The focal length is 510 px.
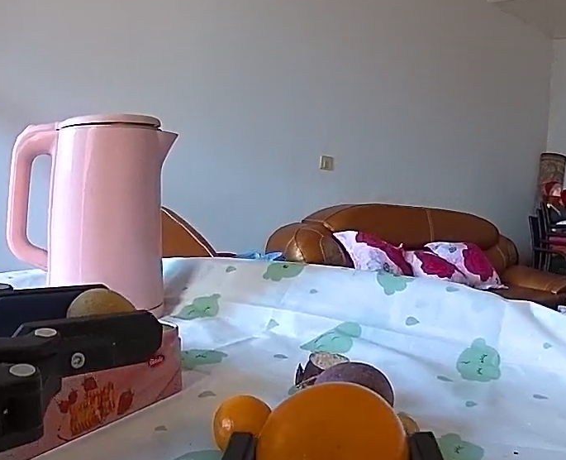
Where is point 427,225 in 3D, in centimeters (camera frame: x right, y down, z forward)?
(96.7, -4.4, 332.5)

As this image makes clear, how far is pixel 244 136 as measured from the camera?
2.943m

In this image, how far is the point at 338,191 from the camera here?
3287mm

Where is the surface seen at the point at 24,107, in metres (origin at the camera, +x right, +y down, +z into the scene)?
(-1.323, -0.667, 2.322)

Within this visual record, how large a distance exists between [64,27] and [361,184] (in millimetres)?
2111

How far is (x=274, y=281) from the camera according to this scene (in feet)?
1.936

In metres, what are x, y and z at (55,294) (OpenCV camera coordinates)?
(-0.087, 0.022, 0.180)

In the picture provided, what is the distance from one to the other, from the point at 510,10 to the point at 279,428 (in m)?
4.805

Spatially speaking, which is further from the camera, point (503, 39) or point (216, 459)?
point (503, 39)

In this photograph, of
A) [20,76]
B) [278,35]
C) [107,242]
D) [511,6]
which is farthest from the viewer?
[511,6]

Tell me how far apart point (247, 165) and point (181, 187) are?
0.423 m

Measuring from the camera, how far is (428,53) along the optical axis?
359.4cm

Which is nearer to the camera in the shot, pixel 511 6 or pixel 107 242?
pixel 107 242

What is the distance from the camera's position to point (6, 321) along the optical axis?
165 millimetres

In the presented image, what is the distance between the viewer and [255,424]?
0.259 meters

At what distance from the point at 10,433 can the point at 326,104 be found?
3.237 m

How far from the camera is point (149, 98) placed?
2647mm

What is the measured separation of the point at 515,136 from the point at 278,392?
14.502ft

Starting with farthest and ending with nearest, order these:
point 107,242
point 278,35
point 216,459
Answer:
point 278,35 → point 107,242 → point 216,459

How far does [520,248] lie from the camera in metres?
4.160

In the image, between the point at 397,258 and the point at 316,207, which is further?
the point at 316,207

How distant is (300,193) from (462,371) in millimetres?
2749

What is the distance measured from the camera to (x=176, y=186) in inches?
109.02
